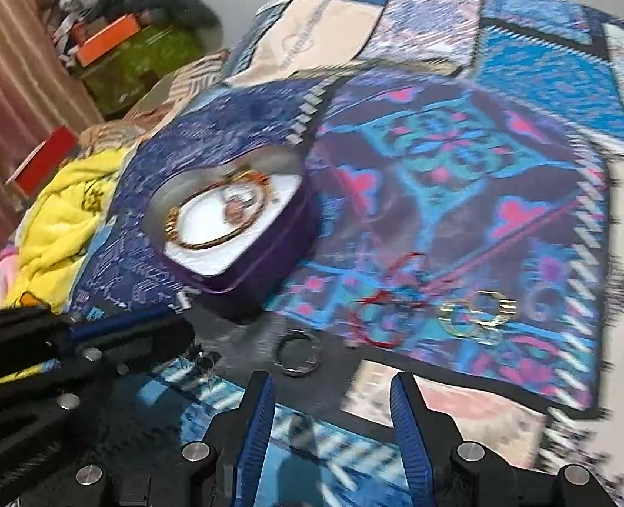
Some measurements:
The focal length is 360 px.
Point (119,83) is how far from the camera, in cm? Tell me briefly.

The depth of point (119,83) is 134.7cm.

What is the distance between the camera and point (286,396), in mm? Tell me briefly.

In camera coordinates, point (286,396) has a depth of 147mm.

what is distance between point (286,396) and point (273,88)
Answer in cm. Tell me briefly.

The 3D distance between point (286,396) and point (273,88) comes to 25.4cm.

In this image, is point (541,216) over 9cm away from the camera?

yep

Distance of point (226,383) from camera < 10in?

yep

